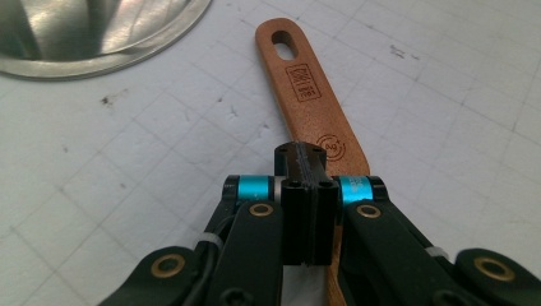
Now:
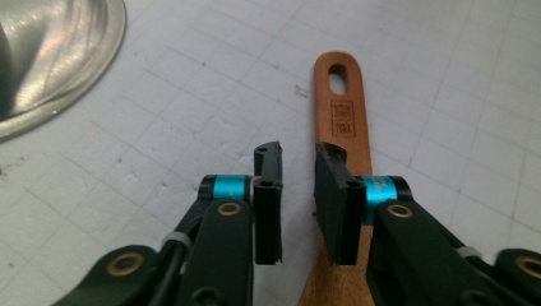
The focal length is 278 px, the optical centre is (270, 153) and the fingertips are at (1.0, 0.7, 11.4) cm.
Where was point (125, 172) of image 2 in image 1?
[226, 111]
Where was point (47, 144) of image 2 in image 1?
[149, 80]
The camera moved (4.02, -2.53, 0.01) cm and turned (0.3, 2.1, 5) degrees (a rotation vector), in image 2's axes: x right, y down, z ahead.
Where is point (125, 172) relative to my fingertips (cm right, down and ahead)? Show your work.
Match in image 1: (226, 111)
Lens distortion: small
Corrected for the turn = (226, 111) rotated by (-0.3, -2.1, -5) degrees = (212, 117)
Shift in x = 212 - 125 = 87 px
Pixels from centre = 212 - 270 = -58 px
Depth = (focal length × move right - pixels from centre × move ahead) / shift = (278 × 4.02 - (-58) × 0.01) / 87 = (1117.56 - (-0.58)) / 87 = 1118.14 / 87 = 12.9 cm
Right of the camera = (x - centre x) × depth / focal length = (125 - 270) × 12.9 / 278 = -6.7 cm
Down from the camera = (y - centre y) × depth / focal length = (172 - 153) × 12.9 / 278 = 0.9 cm
Offset = (right, down, depth) - fingertips = (-6.7, 0.9, 12.9) - (1.0, 0.7, 11.4) = (-7.7, 0.2, 1.5) cm
Between the fingers? no
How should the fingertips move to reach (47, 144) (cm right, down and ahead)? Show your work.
Match in image 1: (149, 80)
Lens distortion: small
Corrected for the turn = (149, 80) rotated by (-0.3, -2.1, -5) degrees = (131, 92)
Shift in x = 131 - 47 = 84 px
Pixels from centre = 131 - 270 = -139 px
Depth = (focal length × move right - pixels from centre × move ahead) / shift = (278 × 4.02 - (-139) × 0.01) / 84 = (1117.56 - (-1.39)) / 84 = 1118.95 / 84 = 13.3 cm
Right of the camera = (x - centre x) × depth / focal length = (47 - 270) × 13.3 / 278 = -10.7 cm
Down from the camera = (y - centre y) × depth / focal length = (144 - 153) × 13.3 / 278 = -0.4 cm
Offset = (right, down, depth) - fingertips = (-10.7, -0.4, 13.3) - (1.0, 0.7, 11.4) = (-11.7, -1.1, 1.9) cm
Between the fingers? no
